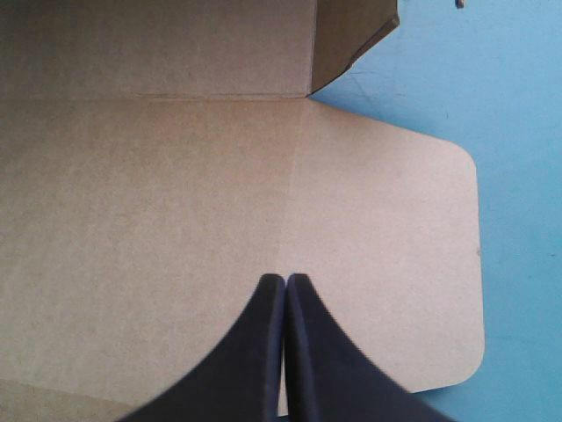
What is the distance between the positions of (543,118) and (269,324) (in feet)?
0.877

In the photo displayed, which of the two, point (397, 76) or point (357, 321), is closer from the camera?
point (357, 321)

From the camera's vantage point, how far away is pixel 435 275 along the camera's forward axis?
0.238 meters

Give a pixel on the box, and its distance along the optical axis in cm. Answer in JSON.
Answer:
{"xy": [176, 194], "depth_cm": 26.9}

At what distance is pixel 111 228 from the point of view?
0.864 feet

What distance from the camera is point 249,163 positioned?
0.276 metres

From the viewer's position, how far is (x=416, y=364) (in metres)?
0.217

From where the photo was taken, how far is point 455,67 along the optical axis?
31.1 centimetres

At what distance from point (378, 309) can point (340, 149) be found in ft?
0.337

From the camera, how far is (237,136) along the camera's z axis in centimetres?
28.7

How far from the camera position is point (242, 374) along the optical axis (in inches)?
2.82

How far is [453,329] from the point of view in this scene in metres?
0.224

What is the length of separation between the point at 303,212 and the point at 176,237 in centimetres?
7.7

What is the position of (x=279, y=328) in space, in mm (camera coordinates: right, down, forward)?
(0, 29, 91)

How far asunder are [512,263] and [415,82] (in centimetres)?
13.9

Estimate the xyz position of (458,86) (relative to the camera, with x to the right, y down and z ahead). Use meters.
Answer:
(0.123, -0.072, 0.302)
